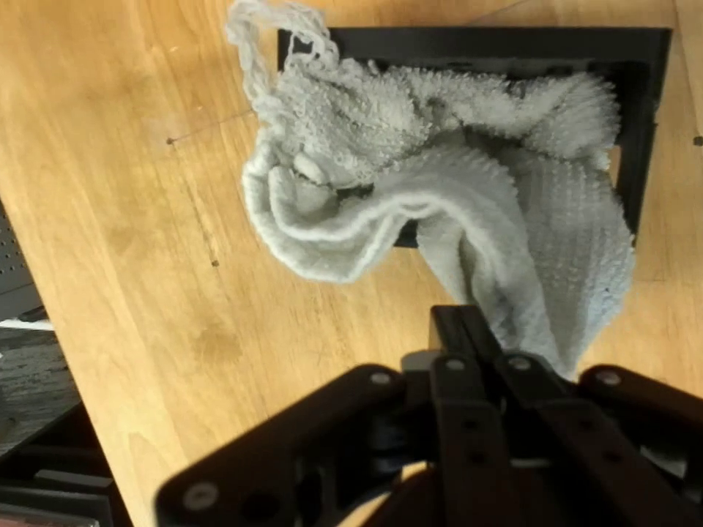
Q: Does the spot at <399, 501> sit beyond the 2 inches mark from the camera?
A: Yep
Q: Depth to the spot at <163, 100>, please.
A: 14.0 inches
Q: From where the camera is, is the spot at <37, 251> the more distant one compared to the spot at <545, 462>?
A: Yep
